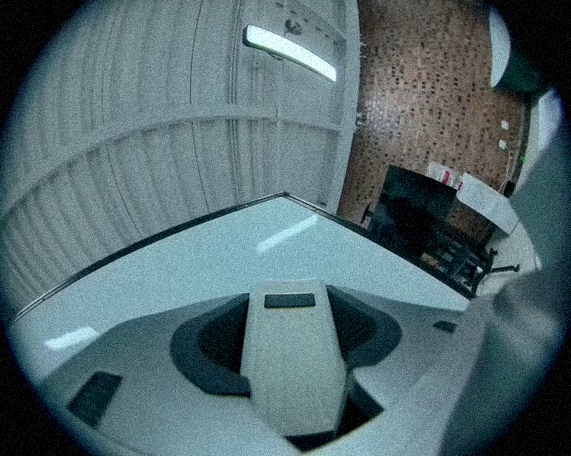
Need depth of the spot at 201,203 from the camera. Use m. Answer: 1.2 metres
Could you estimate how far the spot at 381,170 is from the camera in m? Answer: 1.6 metres
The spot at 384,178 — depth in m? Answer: 1.7 metres
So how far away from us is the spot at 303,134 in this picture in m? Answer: 1.6 metres
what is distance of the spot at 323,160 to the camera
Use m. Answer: 2.2 metres
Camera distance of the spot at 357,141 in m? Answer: 1.7 metres
